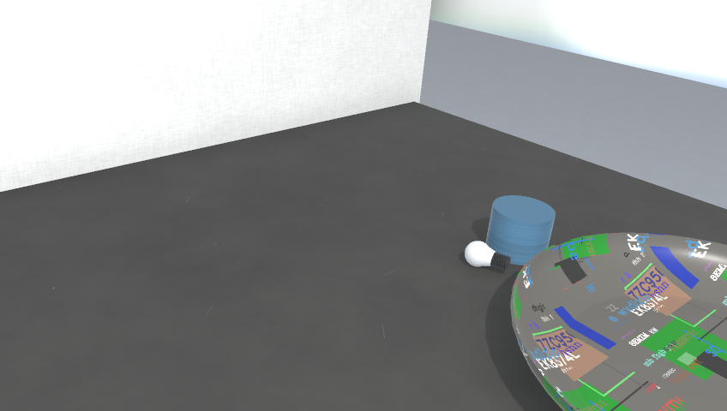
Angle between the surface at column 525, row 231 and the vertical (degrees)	0 degrees
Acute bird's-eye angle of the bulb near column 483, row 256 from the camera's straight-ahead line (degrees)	61 degrees
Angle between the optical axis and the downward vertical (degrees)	64 degrees
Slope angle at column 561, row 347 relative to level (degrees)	21 degrees
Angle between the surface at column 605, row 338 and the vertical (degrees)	90 degrees
